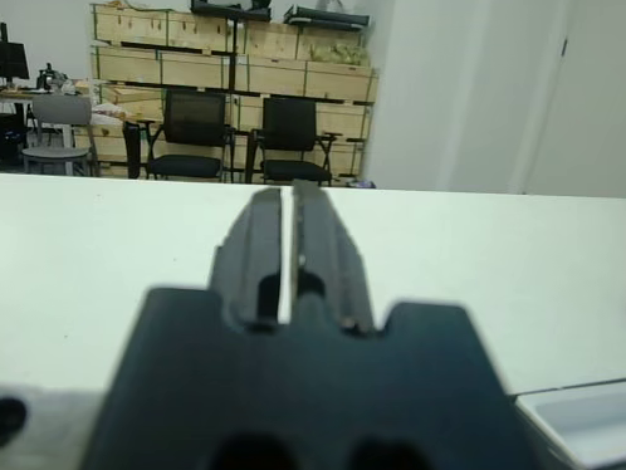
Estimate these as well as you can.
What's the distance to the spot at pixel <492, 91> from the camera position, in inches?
99.0

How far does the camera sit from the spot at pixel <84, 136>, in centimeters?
238.9

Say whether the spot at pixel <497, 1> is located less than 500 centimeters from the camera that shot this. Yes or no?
yes

